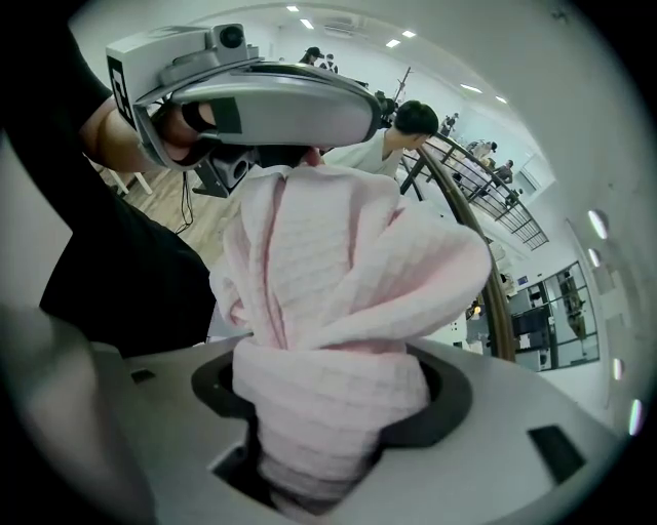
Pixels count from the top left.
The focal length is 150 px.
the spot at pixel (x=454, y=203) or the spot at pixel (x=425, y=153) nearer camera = The spot at pixel (x=454, y=203).
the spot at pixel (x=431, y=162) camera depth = 30 inches.
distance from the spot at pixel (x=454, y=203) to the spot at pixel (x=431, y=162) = 15 inches.
